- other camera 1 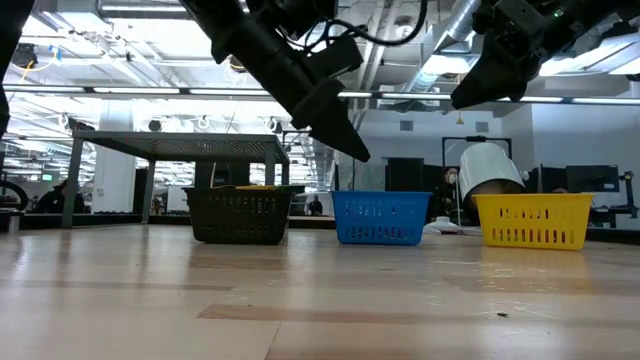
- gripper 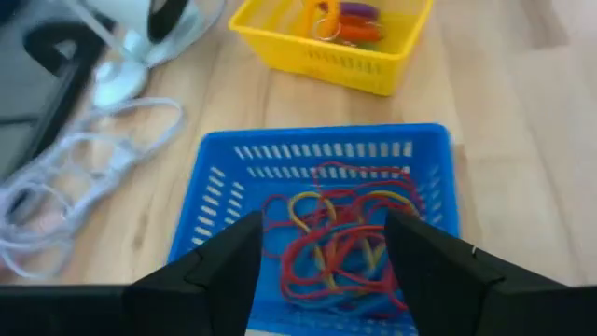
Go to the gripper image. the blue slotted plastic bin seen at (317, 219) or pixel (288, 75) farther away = Pixel (288, 75)
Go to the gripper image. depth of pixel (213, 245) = 8 cm
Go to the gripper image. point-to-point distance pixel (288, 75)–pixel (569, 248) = 25 cm
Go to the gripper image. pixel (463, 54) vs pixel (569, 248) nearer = Pixel (569, 248)
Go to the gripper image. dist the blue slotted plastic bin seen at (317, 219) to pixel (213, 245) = 14 cm
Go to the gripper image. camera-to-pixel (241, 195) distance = 23 cm
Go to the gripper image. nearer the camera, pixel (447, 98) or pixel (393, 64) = Pixel (393, 64)
